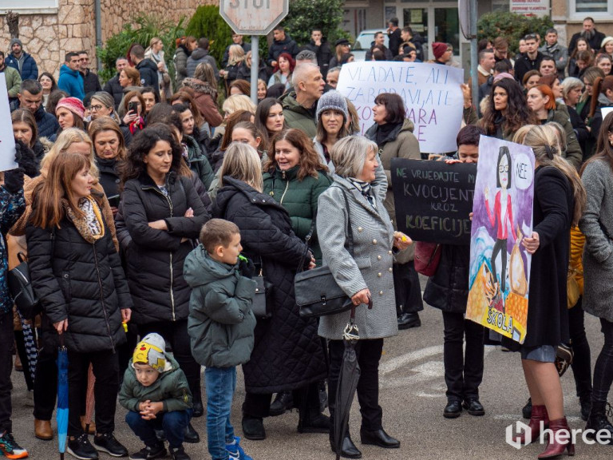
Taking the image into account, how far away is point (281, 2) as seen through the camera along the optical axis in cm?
866

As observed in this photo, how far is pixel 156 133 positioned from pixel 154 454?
186 centimetres

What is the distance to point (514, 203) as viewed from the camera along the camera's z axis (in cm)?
547

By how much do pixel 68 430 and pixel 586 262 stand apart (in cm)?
315

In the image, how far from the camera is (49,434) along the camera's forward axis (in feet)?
20.1

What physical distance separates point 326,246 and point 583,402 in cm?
198

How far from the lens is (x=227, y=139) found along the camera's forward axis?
7.49 meters

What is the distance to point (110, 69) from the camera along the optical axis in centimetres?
2192

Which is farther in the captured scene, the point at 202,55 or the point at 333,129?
the point at 202,55

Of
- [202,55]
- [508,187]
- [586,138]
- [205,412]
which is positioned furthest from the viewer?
[202,55]

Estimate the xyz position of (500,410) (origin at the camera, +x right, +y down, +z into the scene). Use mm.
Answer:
(1229, 1149, 6406)

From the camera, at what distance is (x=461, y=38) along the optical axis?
30.0m

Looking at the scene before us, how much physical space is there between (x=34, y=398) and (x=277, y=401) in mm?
1513

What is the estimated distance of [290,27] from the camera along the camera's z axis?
2547cm

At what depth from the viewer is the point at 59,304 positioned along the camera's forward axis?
18.2 feet

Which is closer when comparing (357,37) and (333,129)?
(333,129)

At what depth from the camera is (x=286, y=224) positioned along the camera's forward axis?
19.9 feet

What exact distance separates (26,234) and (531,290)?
9.14 feet

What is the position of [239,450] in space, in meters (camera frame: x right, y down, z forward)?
(-0.37, 1.21, 5.60)

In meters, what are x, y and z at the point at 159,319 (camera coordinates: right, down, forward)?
(-0.86, 0.52, 6.00)

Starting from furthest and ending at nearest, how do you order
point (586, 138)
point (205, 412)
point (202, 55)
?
point (202, 55), point (586, 138), point (205, 412)

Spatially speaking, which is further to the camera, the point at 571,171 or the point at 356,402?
the point at 356,402

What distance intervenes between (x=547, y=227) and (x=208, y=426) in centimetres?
210
